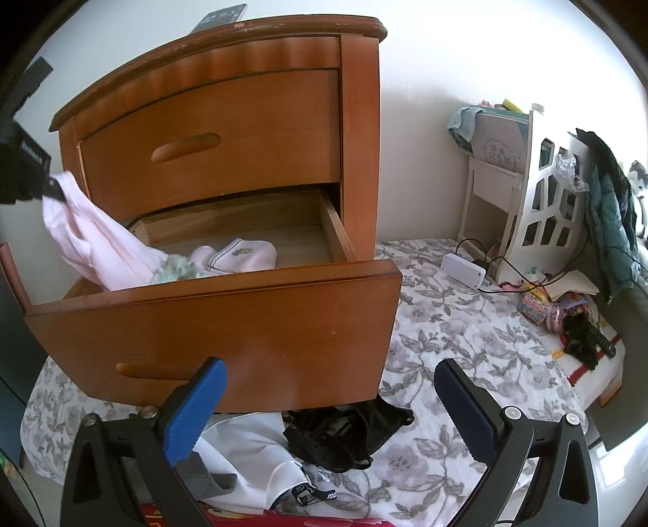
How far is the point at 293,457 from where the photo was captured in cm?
22.5

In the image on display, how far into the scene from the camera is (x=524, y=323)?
0.426 meters

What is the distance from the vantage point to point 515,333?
40.8cm

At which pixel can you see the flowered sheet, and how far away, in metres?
[465, 324], 0.442 metres

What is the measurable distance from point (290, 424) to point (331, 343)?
20.5cm

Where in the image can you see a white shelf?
(538, 190)

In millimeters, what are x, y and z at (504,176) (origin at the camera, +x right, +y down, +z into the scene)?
(465, -288, 486)

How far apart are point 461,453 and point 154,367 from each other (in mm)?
374

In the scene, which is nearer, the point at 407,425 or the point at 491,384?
the point at 407,425

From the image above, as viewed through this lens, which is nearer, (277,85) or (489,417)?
(489,417)

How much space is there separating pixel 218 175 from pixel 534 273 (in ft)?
2.547

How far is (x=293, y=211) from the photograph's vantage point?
407 mm

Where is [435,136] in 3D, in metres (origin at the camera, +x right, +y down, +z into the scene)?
(0.308, -0.429, 0.574)

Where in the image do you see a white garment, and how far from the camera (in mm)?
(251, 462), 201 mm

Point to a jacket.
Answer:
[608,202]

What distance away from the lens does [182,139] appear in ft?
0.732

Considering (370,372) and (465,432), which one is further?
(370,372)

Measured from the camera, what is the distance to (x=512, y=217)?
0.500m

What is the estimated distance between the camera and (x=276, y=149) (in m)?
0.253

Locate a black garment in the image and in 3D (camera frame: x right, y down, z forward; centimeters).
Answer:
[344, 434], at (2.2, 19.2, 28.0)

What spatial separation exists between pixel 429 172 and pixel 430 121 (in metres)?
0.156

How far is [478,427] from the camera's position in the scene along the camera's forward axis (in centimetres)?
6.4
